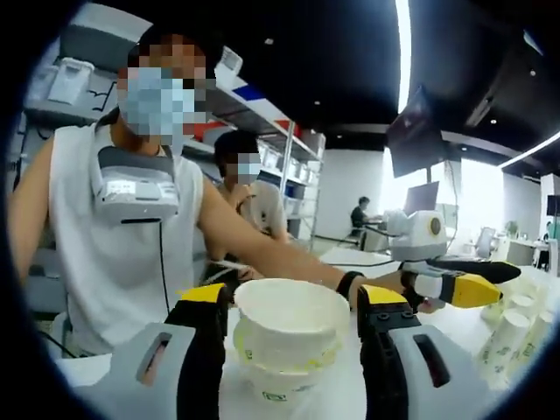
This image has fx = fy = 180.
From the lens, pixel [358, 90] is about 2.58 m away.
Of pixel [326, 199] and pixel [393, 104], the one with the larger depth is pixel [326, 199].
The direct distance between pixel [422, 167] and pixel [358, 90] works out to 2.60 m.
The distance from the camera to pixel [269, 164] is 2.19 m.
Along the camera's viewing axis, pixel [342, 59] is 1.93 m out.
